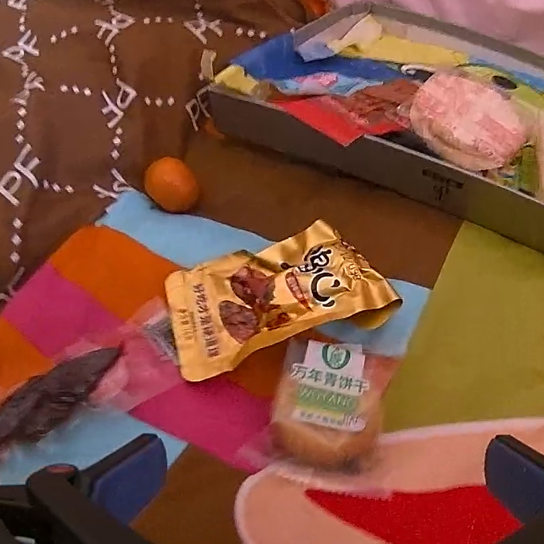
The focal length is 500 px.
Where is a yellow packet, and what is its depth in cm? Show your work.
Pixel: (244, 302)
Opposite edges: (172, 327), (370, 266)
Size in pixels = sqrt((370 - 172)^2 + (327 - 266)^2) = 207 px
Physical size ≈ 9.9 cm
Depth = focal length * physical size / size in pixels = 500 * 9.9 / 207 = 23.9 cm
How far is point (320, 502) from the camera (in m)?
0.197
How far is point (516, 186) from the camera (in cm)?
27.2
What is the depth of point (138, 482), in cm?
10.3
